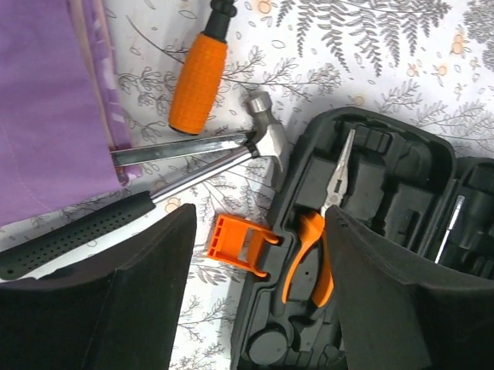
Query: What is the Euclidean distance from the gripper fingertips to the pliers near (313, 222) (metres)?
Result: 0.119 m.
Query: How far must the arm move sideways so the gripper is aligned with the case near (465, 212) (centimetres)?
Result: Right by 19.1 cm.
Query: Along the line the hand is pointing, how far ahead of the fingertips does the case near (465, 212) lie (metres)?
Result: 0.086 m.
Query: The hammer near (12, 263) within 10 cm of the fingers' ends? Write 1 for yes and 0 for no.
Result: 0
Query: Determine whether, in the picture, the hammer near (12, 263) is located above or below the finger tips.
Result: Below.
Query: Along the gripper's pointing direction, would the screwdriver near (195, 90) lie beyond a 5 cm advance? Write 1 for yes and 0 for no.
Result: 1
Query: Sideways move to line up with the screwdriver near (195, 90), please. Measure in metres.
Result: Left by 0.041 m.
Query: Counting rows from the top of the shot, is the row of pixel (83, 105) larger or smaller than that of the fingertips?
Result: Smaller.
